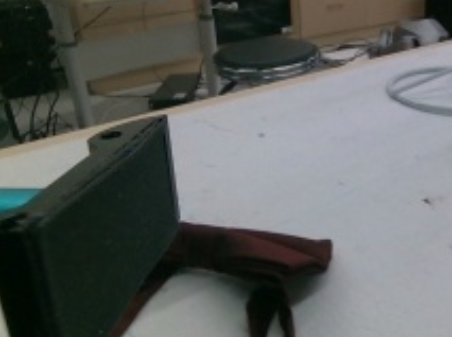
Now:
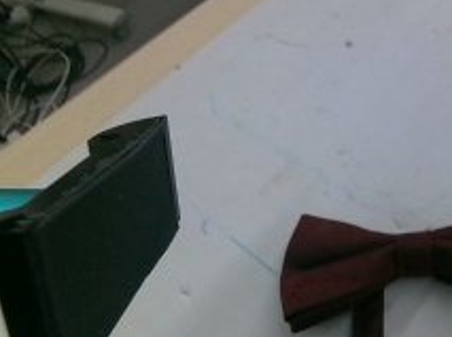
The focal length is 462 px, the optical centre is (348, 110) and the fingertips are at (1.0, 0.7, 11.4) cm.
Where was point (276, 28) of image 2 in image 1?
[215, 119]
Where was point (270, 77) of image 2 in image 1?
[188, 143]
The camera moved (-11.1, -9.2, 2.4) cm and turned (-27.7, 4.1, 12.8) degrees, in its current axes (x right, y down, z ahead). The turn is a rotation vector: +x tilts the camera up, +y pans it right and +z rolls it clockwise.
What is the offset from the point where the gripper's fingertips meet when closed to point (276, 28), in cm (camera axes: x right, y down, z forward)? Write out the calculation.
Match in image 1: (215, 119)
Lens distortion: small
Without the rotation = (215, 119) rotated by (27.7, -4.1, -12.8) degrees = (141, -82)
Shift in x = 141 - 276 = -135 px
Pixels from centre = 141 - 348 = -207 px
Depth = (focal length * move right - pixels from centre * move ahead) / shift = (462 * (-11.1) - (-207) * 2.4) / (-135) = (-5128.2 - (-496.8)) / (-135) = -4631.4 / (-135) = 34.3 cm
Right of the camera = (x - centre x) * depth / focal length = (276 - 348) * 34.3 / 462 = -5.3 cm
Down from the camera = (y - centre y) * depth / focal length = (28 - 110) * 34.3 / 462 = -6.1 cm
From the fingertips = (right, down, depth) - fingertips = (-5.3, -6.1, 34.3) - (1.0, 0.7, 11.4) = (-6.3, -6.8, 22.9) cm
Is that point where the fingertips would close? no
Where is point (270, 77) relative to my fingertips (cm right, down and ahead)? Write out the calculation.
Match in image 1: (188, 143)
Lens distortion: small
Without the rotation = (188, 143) rotated by (27.7, -4.1, -12.8) degrees = (123, -48)
Shift in x = 123 - 270 = -147 px
Pixels from centre = 123 - 348 = -225 px
Depth = (focal length * move right - pixels from centre * move ahead) / shift = (462 * (-11.1) - (-225) * 2.4) / (-147) = (-5128.2 - (-540)) / (-147) = -4588.2 / (-147) = 31.2 cm
Right of the camera = (x - centre x) * depth / focal length = (270 - 348) * 31.2 / 462 = -5.3 cm
Down from the camera = (y - centre y) * depth / focal length = (77 - 110) * 31.2 / 462 = -2.2 cm
From the fingertips = (right, down, depth) - fingertips = (-5.3, -2.2, 31.2) - (1.0, 0.7, 11.4) = (-6.3, -2.9, 19.8) cm
Is that point where the fingertips would close? no
